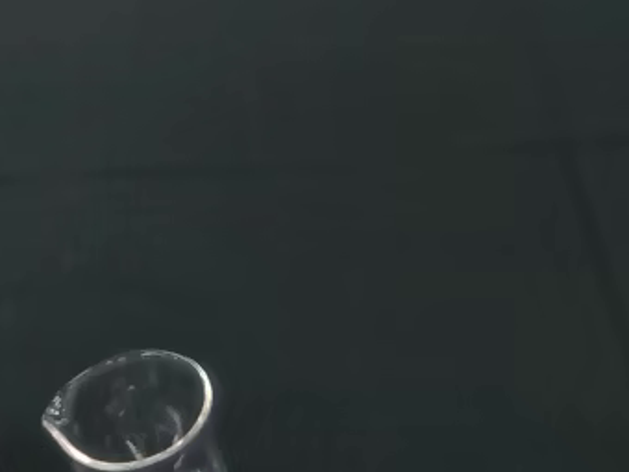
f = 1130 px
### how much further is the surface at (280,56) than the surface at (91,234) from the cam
Approximately 14.1 centimetres.

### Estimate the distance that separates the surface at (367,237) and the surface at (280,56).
~22.4 centimetres

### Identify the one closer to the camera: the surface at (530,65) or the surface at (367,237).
The surface at (367,237), by the look of it.

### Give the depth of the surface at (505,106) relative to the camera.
Around 80.1 centimetres.

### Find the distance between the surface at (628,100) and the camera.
Roughly 79.5 centimetres.

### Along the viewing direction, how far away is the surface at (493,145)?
Close to 76.9 centimetres.

